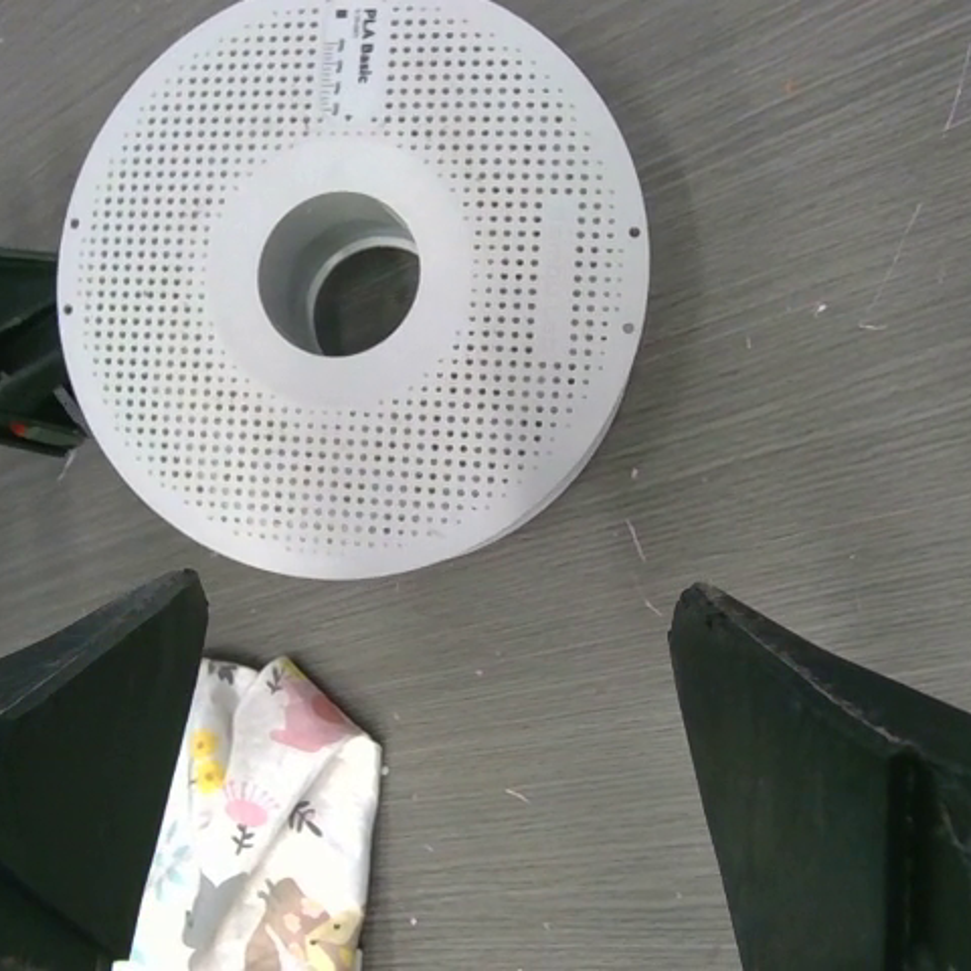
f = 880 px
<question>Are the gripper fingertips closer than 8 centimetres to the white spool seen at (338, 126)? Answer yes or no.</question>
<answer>no</answer>
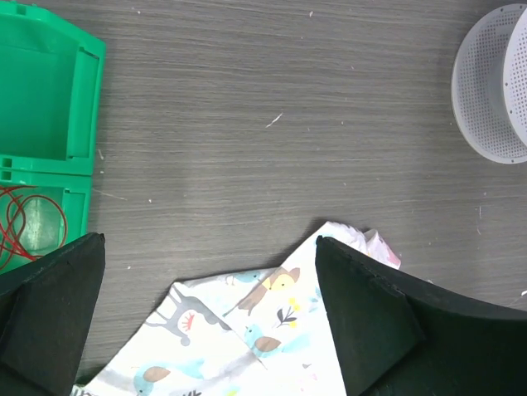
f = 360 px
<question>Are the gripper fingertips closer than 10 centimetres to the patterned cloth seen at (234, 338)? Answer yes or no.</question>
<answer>no</answer>
